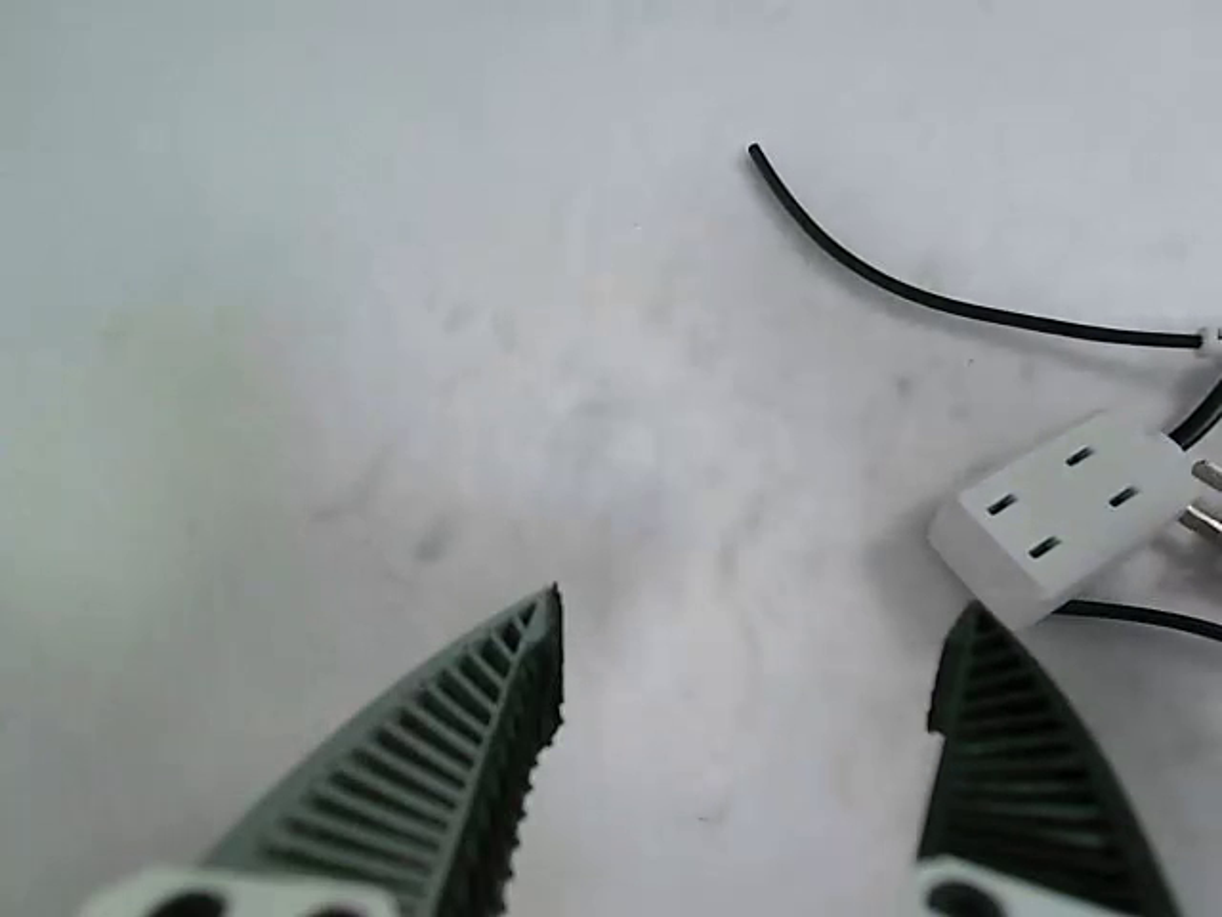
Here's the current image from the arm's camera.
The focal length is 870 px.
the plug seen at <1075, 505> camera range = 17 centimeters
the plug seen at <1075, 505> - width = 3 centimeters
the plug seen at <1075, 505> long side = 5 centimeters
